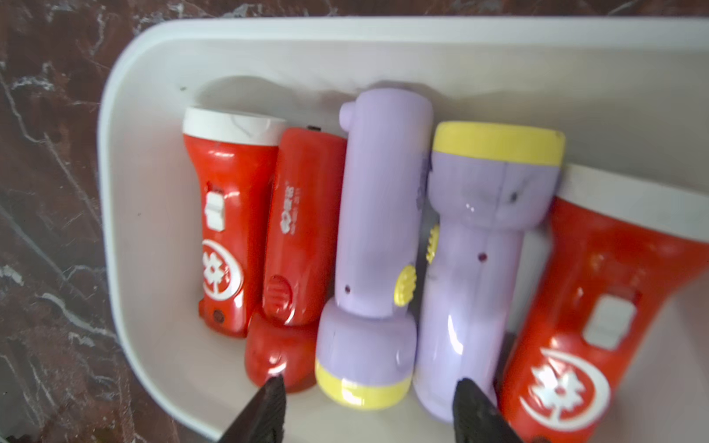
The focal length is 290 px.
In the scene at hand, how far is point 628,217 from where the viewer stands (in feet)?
0.27

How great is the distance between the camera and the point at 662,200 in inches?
3.08

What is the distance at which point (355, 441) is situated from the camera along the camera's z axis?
136 millimetres

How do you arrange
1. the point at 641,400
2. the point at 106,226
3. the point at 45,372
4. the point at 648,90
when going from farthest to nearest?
the point at 45,372
the point at 106,226
the point at 641,400
the point at 648,90

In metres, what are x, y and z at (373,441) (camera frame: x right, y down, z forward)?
(0.009, 0.095, 0.137)

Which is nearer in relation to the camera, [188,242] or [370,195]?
[370,195]

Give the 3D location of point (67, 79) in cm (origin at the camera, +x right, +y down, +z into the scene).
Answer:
(-21.7, -10.0, 23.3)

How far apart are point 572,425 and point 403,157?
117 millimetres

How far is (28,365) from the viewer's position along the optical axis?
0.34 metres

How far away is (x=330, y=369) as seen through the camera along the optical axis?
124mm

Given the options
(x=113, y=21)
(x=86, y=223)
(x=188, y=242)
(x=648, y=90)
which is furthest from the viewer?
(x=86, y=223)

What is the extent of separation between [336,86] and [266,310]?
104 mm

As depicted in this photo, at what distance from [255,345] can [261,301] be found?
24mm

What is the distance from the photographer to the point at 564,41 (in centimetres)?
6.8

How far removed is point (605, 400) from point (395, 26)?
0.14 metres

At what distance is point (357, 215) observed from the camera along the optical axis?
0.400 ft

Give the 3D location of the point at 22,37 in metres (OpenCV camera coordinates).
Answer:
(-0.260, -0.135, 0.243)

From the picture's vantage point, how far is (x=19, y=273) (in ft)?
1.01

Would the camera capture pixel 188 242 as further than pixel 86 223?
No

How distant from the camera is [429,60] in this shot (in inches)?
3.52

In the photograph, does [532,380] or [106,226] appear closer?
[532,380]

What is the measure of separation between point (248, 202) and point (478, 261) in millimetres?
108

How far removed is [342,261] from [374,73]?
0.230 feet
